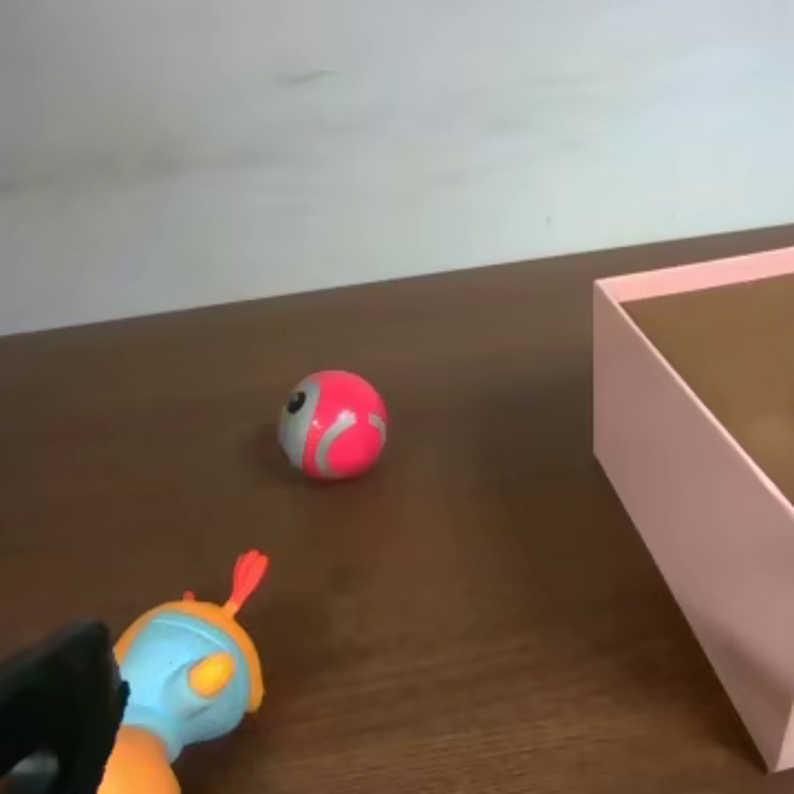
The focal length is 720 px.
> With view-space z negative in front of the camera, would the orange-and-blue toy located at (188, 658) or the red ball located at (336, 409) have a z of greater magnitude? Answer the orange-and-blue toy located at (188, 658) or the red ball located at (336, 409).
the red ball
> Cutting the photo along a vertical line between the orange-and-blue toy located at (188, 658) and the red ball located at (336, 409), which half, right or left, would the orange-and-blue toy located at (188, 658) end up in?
left
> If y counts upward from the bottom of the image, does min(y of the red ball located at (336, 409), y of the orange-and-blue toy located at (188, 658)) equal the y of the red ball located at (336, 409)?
no
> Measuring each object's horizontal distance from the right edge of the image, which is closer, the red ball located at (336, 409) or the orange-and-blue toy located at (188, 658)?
the red ball
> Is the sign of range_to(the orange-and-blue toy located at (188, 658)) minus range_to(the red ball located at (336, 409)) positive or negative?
negative
